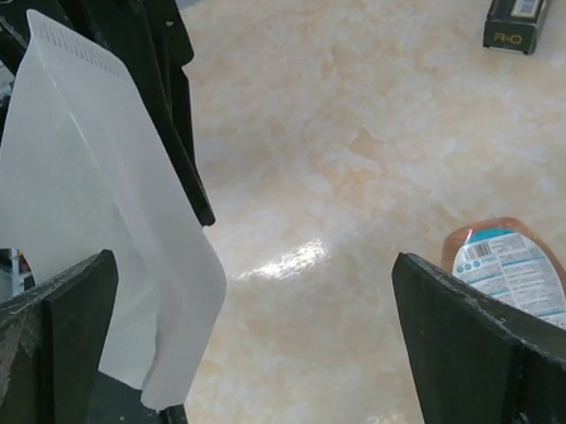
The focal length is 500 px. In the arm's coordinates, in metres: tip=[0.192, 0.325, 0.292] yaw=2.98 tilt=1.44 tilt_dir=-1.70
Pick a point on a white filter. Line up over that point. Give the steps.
White filter: at (85, 184)
Where the gripper would land: (346, 412)
Error right in the image ≈ -0.035 m
Error up in the image ≈ 0.008 m
Image right, in the arm's axes = (cos(yaw), sin(yaw)) = (cos(2.98), sin(2.98)) = (-0.987, 0.161)
Image up, in the arm's axes = (-sin(yaw), cos(yaw)) = (-0.161, -0.987)
Move = error right × image right + error up × image up = -0.035 × (-0.987, 0.161) + 0.008 × (-0.161, -0.987) = (0.033, -0.014) m
Goal = tip + move = (0.192, 0.325) + (0.033, -0.014) = (0.225, 0.311) m
Length of the move = √(0.033² + (-0.014)²) = 0.036 m
Already lined up (within 0.02 m)? 0.036 ≥ 0.02, so no
